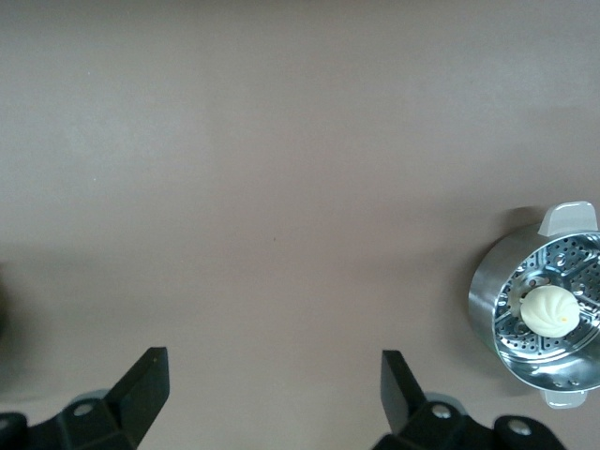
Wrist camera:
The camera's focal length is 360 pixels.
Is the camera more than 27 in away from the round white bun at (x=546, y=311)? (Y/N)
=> N.
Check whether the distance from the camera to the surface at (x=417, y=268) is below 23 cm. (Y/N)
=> N.
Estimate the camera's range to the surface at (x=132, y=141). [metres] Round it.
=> 0.52
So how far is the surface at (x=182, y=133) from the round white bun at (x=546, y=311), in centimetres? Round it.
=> 60
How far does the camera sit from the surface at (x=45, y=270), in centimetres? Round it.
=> 56
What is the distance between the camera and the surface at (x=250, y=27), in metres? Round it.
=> 0.49
